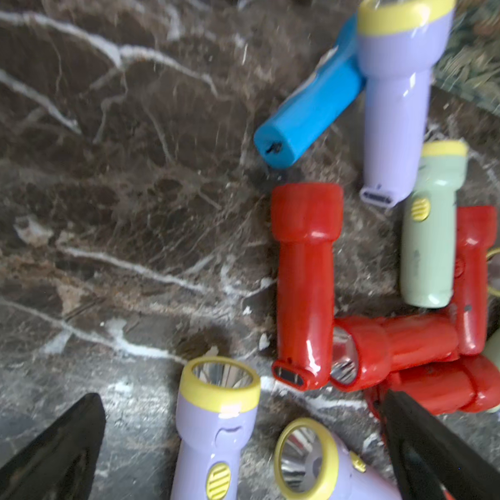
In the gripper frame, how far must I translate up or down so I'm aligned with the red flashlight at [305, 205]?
3.6 centimeters up
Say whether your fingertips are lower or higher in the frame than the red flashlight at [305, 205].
Lower
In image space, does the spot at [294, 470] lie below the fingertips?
Yes
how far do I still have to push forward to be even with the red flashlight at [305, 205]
About 9.4 centimeters
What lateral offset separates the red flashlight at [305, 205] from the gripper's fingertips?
3.7 centimeters to the right
